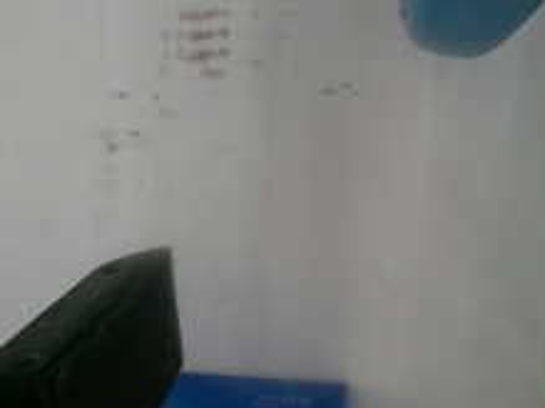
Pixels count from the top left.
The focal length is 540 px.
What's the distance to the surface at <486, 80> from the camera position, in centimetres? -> 29.7 centimetres.
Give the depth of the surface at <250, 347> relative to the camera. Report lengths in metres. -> Its depth is about 0.347 metres.
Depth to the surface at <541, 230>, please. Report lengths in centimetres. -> Depth: 30.0 centimetres.
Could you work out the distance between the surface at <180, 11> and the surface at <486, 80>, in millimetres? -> It comes to 180 millimetres.
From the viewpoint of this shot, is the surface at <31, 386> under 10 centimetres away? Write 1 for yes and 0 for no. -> 1
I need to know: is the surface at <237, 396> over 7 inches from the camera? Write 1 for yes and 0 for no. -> 1
